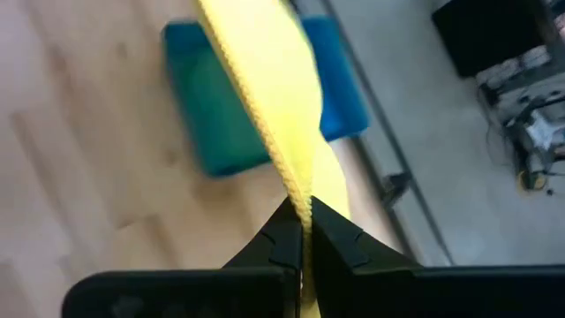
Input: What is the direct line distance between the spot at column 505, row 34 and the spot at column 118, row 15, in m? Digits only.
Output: 2.39
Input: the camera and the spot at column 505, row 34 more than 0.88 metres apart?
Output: yes
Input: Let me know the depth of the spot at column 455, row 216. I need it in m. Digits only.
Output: 1.91
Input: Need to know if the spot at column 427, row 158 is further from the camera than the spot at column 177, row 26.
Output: yes
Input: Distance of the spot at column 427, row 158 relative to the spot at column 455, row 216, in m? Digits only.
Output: 0.44
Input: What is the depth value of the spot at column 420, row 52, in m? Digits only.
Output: 2.13
